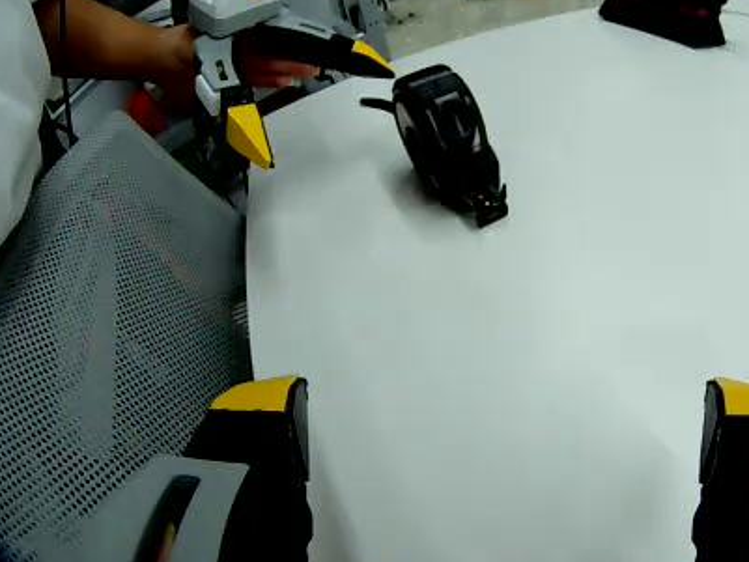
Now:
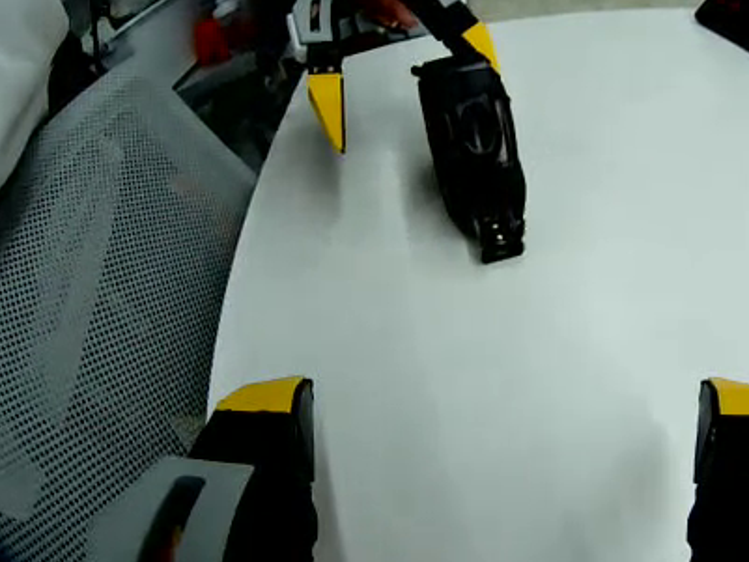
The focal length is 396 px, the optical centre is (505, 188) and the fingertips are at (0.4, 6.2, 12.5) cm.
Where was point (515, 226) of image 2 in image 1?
[498, 192]
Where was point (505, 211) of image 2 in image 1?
[486, 186]
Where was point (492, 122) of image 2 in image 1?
[466, 112]
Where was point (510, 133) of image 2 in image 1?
[480, 122]
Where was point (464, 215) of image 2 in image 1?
[453, 195]
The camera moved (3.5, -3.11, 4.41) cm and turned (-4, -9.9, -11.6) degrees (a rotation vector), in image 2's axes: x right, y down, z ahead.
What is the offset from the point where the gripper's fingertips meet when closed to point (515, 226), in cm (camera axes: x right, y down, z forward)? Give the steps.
In image 1: (498, 192)
Lens distortion: small
Without the rotation = (498, 192) rotated by (4, 9.9, 11.6) degrees = (569, 170)
Disparity in y = 170 − 226 = -56 px
Pixels from centre = 170 − 188 = -18 px
Depth = (focal length × move down − pixels from centre × move ahead) / disparity = (396 × (-3.11) − (-18) × 4.41) / (-56) = (-1231.56 − (-79.38)) / (-56) = -1152.18 / (-56) = 20.6 cm
Right of the camera = (x − centre x) × depth / focal length = (515 − 505) × 20.6 / 396 = 0.5 cm
Down from the camera = (y − centre y) × depth / focal length = (226 − 188) × 20.6 / 396 = 2.0 cm
From the fingertips = (right, down, depth) − fingertips = (0.5, 2.0, 20.6) − (0.4, 6.2, 12.5) = (0.1, -4.2, 8.1) cm
Between the fingers? no
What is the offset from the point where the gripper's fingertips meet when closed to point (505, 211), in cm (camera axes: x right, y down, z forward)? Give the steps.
In image 1: (486, 186)
Lens distortion: small
Without the rotation = (486, 186) rotated by (4, 9.9, 11.6) degrees = (558, 161)
Disparity in x = 558 − 505 = 53 px
Pixels from centre = 558 − 505 = 53 px
Depth = (focal length × move right − pixels from centre × move ahead) / disparity = (396 × 3.5 − 53 × 4.41) / 53 = (1386 − 233.73) / 53 = 1152.27 / 53 = 21.7 cm
Right of the camera = (x − centre x) × depth / focal length = (505 − 505) × 21.7 / 396 = 0.0 cm
Down from the camera = (y − centre y) × depth / focal length = (211 − 188) × 21.7 / 396 = 1.3 cm
From the fingertips = (right, down, depth) − fingertips = (0.0, 1.3, 21.7) − (0.4, 6.2, 12.5) = (-0.4, -4.9, 9.2) cm
Between the fingers? no
